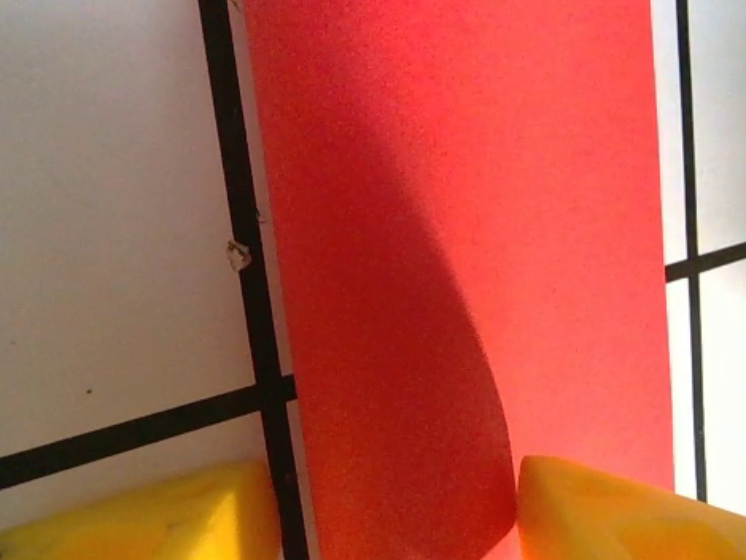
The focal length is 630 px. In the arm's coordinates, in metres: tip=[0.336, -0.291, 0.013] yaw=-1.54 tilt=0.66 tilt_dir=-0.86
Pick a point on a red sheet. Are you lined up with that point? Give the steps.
Red sheet: at (452, 45)
Where the gripper would land, going straight down: (386, 485)
Offset right in the picture ≈ 0.012 m
Offset up in the picture ≈ 0.066 m
Picture right, in the arm's axes = (cos(yaw), sin(yaw)) = (cos(-1.54), sin(-1.54)) = (0.031, -1.000)
Picture up, in the arm's axes = (-sin(yaw), cos(yaw)) = (1.000, 0.031)
Move = offset right × picture right + offset up × picture up = 0.012 × (0.031, -1.000) + 0.066 × (1.000, 0.031) = (0.066, -0.010) m
New position = tip + move = (0.336, -0.291) + (0.066, -0.010) = (0.402, -0.301) m
Distance to move = √(0.066² + (-0.010)²) = 0.067 m
Lined up (within 0.02 m)? 0.067 ≥ 0.02, so no
